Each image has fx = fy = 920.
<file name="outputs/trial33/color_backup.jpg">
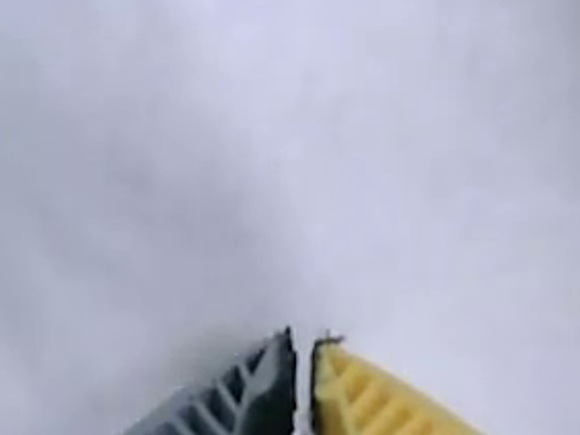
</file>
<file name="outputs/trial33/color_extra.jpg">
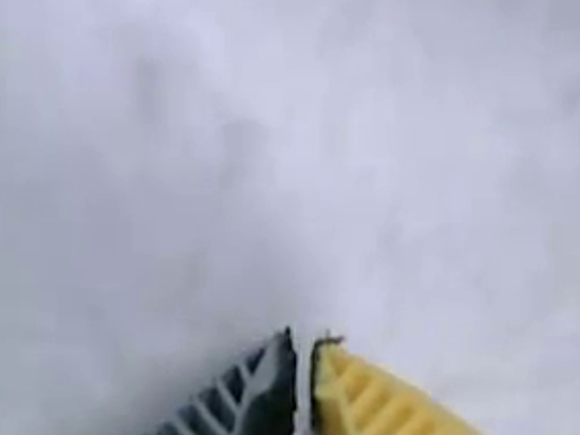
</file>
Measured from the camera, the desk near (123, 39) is 5 inches away.
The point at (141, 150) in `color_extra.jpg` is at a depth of 5 inches.
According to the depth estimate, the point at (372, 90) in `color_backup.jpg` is 5 inches from the camera.
